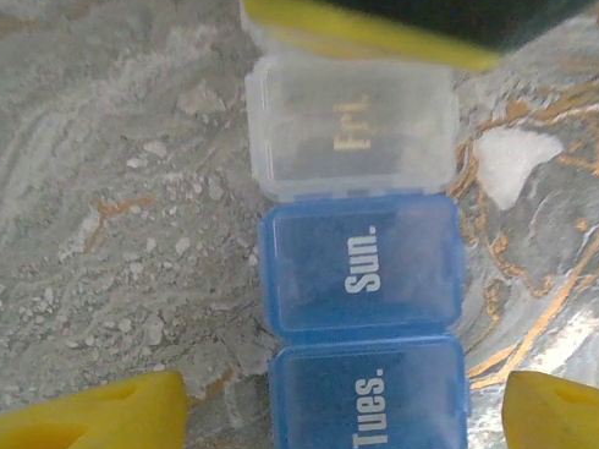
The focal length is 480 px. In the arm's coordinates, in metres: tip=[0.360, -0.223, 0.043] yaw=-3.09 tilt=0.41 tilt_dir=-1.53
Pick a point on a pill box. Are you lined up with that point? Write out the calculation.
Pill box: at (377, 406)
Spot straight below the gripper: (345, 392)
Gap right in the image ≈ 0.007 m
Gap up in the image ≈ -0.003 m
Image right, in the arm's axes = (cos(yaw), sin(yaw)) = (cos(-3.09), sin(-3.09)) = (-0.999, -0.052)
Image up, in the arm's axes = (-sin(yaw), cos(yaw)) = (0.052, -0.999)
Move = gap right * image right + gap up * image up = 0.007 * (-0.999, -0.052) + (-0.003) * (0.052, -0.999) = (-0.007, 0.003) m
Target = tip + move = (0.360, -0.223) + (-0.007, 0.003) = (0.353, -0.220) m
Distance to move = sqrt((-0.007)^2 + 0.003^2) = 0.008 m
Lined up (within 0.02 m)? 0.008 < 0.02, so yes
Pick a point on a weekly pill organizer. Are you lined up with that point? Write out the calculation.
Weekly pill organizer: at (352, 137)
Spot straight below the gripper: (345, 392)
Gap right in the image ≈ 0.002 m
Gap up in the image ≈ 0.052 m
Image right, in the arm's axes = (cos(yaw), sin(yaw)) = (cos(-3.09), sin(-3.09)) = (-0.999, -0.052)
Image up, in the arm's axes = (-sin(yaw), cos(yaw)) = (0.052, -0.999)
Move = gap right * image right + gap up * image up = 0.002 * (-0.999, -0.052) + 0.052 * (0.052, -0.999) = (0.001, -0.052) m
Target = tip + move = (0.360, -0.223) + (0.001, -0.052) = (0.361, -0.275) m
Distance to move = sqrt(0.001^2 + (-0.052)^2) = 0.052 m
Lined up (within 0.02 m)? 0.052 >= 0.02, so no
